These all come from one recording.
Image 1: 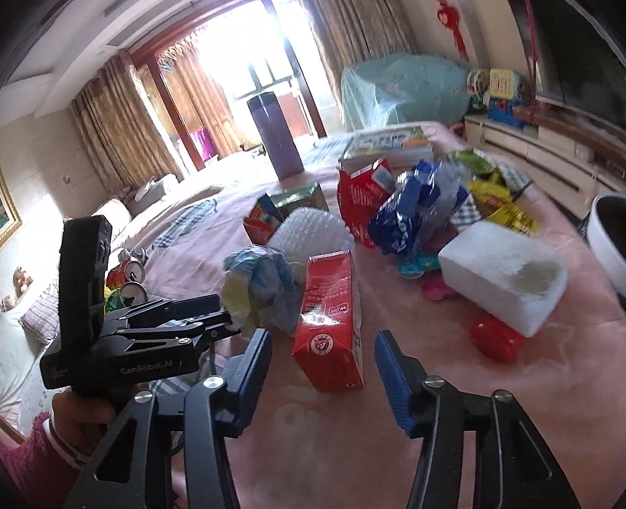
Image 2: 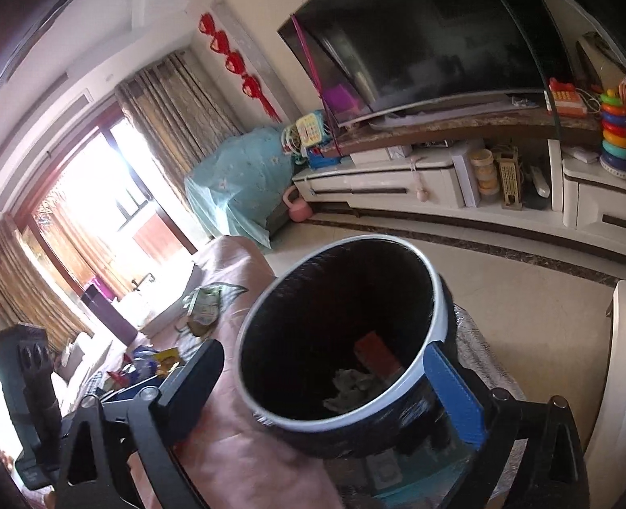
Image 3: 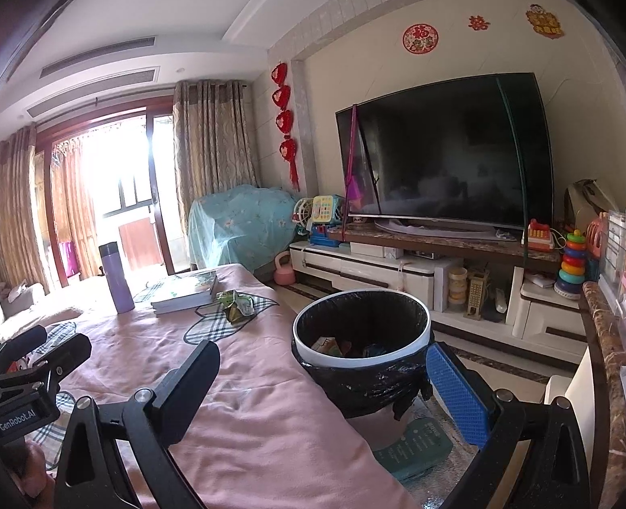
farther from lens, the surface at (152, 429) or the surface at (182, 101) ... the surface at (182, 101)
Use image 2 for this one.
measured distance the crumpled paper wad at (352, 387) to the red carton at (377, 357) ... 2.6 inches
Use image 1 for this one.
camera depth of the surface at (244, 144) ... 138.4 inches
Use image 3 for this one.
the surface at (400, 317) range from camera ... 15.6 inches
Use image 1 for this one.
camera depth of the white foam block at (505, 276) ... 3.9 inches
